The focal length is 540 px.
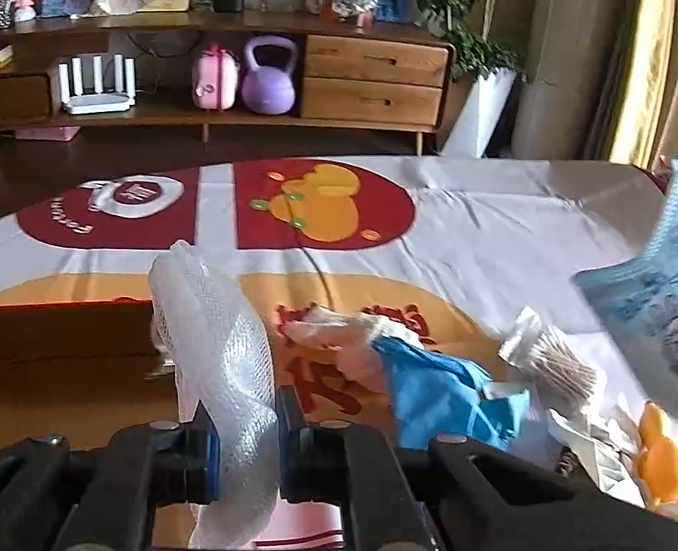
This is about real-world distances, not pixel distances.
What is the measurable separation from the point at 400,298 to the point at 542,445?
192 mm

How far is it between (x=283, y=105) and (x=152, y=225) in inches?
51.68

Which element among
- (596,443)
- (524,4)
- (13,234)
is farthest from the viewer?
(524,4)

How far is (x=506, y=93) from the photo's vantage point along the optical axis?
192.3 cm

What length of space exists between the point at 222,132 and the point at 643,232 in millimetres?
1579

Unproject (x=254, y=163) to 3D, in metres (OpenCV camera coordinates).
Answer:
(-0.108, -0.146, 0.685)

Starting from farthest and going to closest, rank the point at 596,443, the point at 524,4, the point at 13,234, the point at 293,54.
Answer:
the point at 524,4, the point at 293,54, the point at 13,234, the point at 596,443

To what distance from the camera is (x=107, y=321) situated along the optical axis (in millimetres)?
342

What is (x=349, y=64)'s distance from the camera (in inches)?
66.65

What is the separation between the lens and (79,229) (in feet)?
1.665

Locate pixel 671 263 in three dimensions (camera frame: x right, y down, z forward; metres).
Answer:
(0.130, -0.004, 0.179)

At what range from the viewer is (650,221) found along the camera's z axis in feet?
2.176

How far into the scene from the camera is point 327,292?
485 mm

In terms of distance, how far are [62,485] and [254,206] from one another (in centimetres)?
52.6

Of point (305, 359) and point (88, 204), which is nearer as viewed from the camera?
point (305, 359)

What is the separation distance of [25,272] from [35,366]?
13.7 cm

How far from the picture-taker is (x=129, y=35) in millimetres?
1732

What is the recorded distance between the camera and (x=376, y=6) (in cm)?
172.9

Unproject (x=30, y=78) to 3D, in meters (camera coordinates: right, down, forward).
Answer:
(-0.988, -0.657, 1.467)

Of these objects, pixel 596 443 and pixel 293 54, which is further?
pixel 293 54

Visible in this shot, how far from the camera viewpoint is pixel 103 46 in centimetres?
160.1

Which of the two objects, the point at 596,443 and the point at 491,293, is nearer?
the point at 596,443

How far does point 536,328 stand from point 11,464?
1.410 feet
